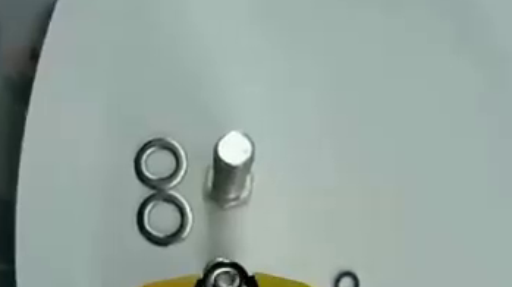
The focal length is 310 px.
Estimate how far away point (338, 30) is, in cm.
26.4
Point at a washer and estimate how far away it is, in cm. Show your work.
Position in the image: (156, 145)
Opposite edges: (134, 164), (187, 164)
Size in the image = 187 - 134 = 53 px
Real size ≈ 3.7 cm
Distance from the camera = focal length * real size / size in the image = 310 * 3.7 / 53 = 21.6 cm
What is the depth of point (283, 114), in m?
0.226
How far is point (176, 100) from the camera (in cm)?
23.2
